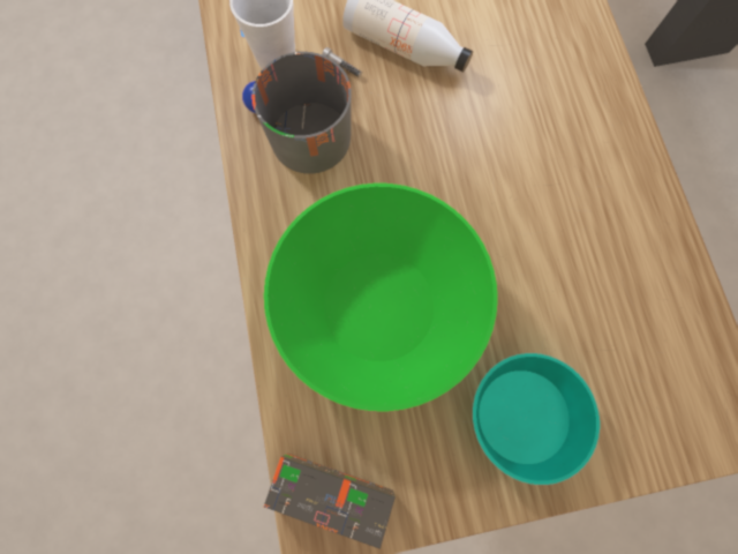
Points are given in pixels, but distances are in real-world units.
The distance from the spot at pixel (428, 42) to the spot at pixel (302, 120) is 198mm.
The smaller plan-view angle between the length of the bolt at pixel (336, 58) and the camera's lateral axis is 36 deg.
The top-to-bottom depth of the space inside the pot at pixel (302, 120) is 96mm.
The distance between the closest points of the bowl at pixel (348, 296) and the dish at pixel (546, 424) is 31mm.
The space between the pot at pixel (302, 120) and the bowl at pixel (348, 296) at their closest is 70mm.
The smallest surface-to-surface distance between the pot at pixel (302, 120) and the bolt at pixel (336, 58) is 56mm.
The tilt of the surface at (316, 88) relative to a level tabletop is 88 deg.
